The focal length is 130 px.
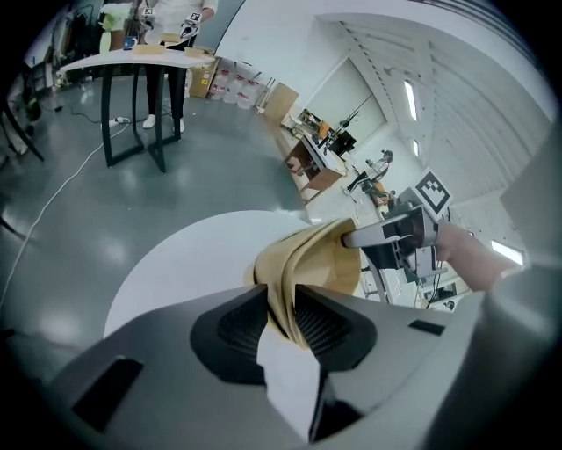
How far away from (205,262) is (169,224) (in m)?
0.741

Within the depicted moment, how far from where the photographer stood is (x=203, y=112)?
1299 mm

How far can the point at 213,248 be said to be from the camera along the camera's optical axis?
0.530 ft

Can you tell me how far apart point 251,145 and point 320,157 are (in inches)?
33.50

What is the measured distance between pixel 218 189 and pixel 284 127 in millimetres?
3118

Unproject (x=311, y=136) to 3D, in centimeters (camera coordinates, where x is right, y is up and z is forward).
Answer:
(37.8, 101.7, 139.2)

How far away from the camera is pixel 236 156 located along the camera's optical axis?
1234 millimetres

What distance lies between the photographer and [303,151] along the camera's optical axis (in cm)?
157.4

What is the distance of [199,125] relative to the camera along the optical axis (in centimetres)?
115.1

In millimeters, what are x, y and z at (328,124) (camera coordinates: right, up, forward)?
(1478, 2935, 3308)

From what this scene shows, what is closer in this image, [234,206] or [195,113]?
[234,206]

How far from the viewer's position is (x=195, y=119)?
1.150 meters

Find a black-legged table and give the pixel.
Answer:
(132, 62)

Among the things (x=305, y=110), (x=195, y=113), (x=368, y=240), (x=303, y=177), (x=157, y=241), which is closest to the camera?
(x=368, y=240)

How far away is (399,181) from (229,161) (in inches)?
211.29

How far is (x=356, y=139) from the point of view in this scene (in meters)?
4.011

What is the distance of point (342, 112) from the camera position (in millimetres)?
2970

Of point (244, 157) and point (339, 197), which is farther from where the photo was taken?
point (339, 197)
